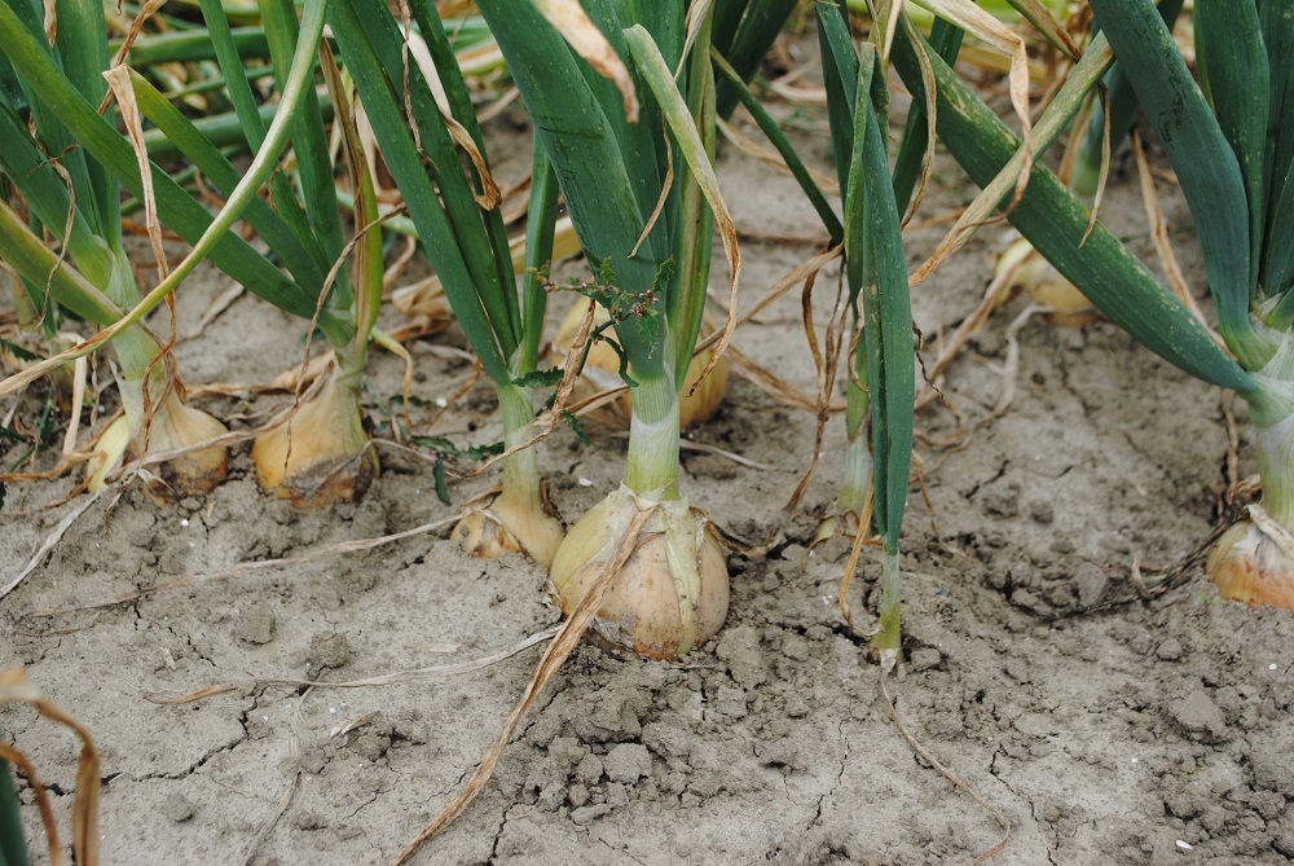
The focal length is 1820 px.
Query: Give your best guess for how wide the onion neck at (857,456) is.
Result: 0.5 inches
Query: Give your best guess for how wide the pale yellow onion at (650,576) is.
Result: 3.2 inches
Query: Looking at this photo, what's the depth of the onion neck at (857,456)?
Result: 34.7 inches
